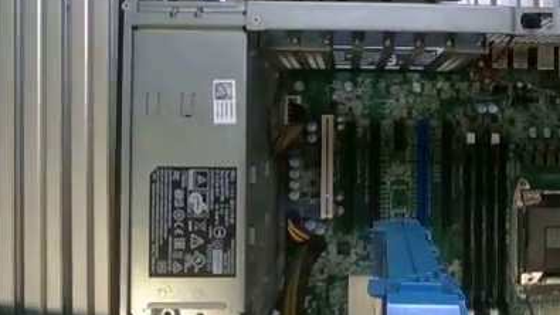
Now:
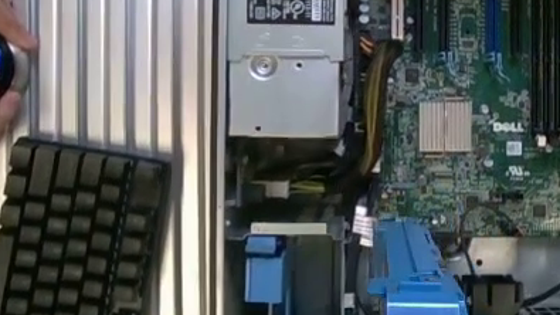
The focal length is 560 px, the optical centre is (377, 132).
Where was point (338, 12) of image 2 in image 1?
[239, 263]
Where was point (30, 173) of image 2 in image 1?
out of view
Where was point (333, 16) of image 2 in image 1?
[234, 268]
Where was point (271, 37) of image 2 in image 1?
[172, 291]
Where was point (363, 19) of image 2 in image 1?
[293, 195]
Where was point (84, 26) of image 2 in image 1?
[20, 196]
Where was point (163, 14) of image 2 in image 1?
[98, 185]
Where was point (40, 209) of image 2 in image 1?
out of view
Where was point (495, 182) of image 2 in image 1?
out of view
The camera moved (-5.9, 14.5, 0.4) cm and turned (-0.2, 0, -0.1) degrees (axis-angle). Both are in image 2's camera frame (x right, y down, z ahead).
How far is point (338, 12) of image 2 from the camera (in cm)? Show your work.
In image 1: (239, 263)
Lens distortion: small
With the camera's turn undone = (239, 263) rotated by (0.2, 0, 0.1) degrees = (239, 261)
Disparity in y = 261 − 12 = 249 px
Pixels from centre = 261 − 132 = 129 px
Depth = (focal length × move down − pixels from centre × move ahead) ÷ disparity = (560 × 14.5 − 129 × 0.4) ÷ 249 = (8120 − 51.6) ÷ 249 = 8068.4 ÷ 249 = 32.4 cm
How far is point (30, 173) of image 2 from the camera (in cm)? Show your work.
In image 1: out of view, so can't triangulate
Estimated depth ≈ 44.5 cm
